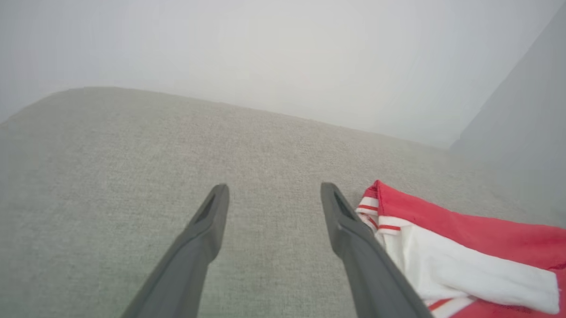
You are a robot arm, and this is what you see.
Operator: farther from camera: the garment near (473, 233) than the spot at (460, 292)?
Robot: Yes
